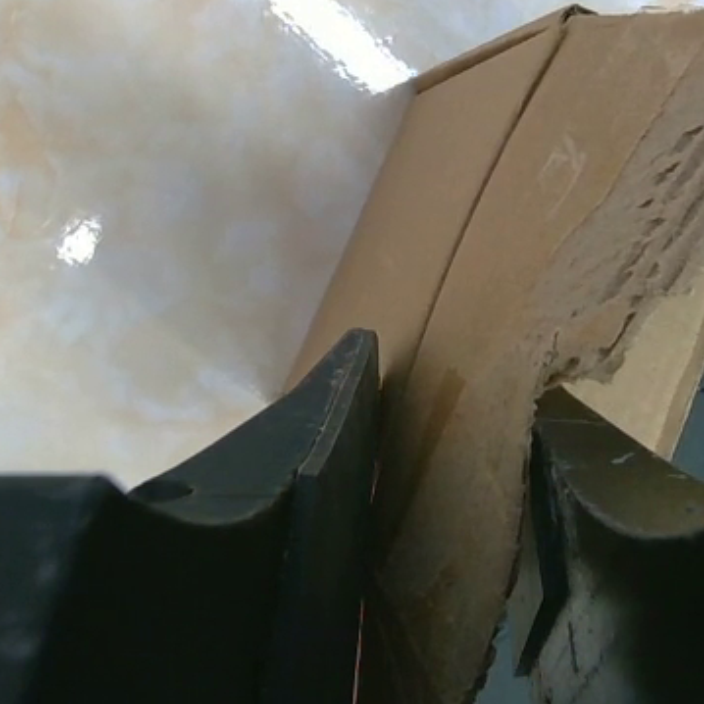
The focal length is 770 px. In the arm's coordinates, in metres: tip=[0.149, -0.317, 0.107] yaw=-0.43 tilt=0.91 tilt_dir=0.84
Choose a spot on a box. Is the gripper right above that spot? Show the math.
Box: at (567, 210)
Going straight down, the gripper lands at: (432, 348)
Gap right in the image ≈ 0.009 m
Gap up in the image ≈ 0.026 m
Image right, in the arm's axes = (cos(yaw), sin(yaw)) = (cos(-0.43), sin(-0.43)) = (0.909, -0.417)
Image up, in the arm's axes = (-sin(yaw), cos(yaw)) = (0.417, 0.909)
Move = gap right × image right + gap up × image up = 0.009 × (0.909, -0.417) + 0.026 × (0.417, 0.909) = (0.019, 0.020) m
Goal = tip + move = (0.149, -0.317) + (0.019, 0.020) = (0.168, -0.297) m
Length of the move = √(0.019² + 0.020²) = 0.028 m
Lined up (within 0.02 m)? 0.028 ≥ 0.02, so no
